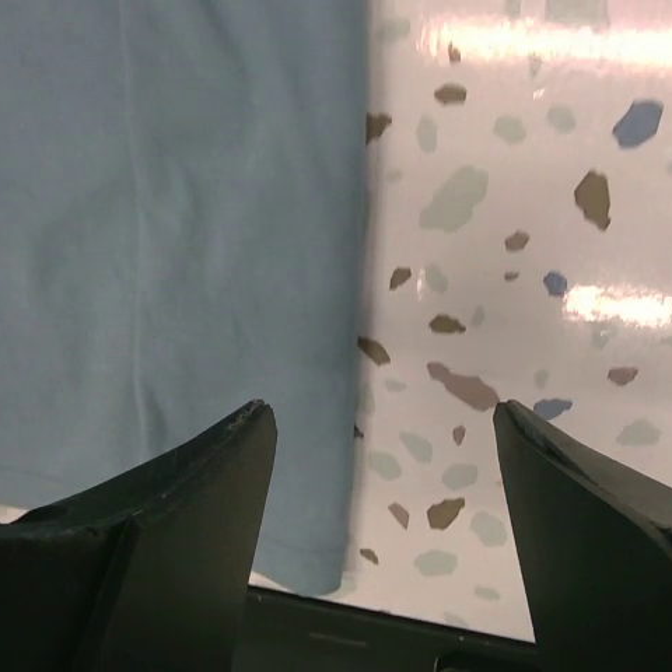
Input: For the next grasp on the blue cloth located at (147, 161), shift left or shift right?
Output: left
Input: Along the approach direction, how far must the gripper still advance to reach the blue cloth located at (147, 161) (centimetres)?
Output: 10
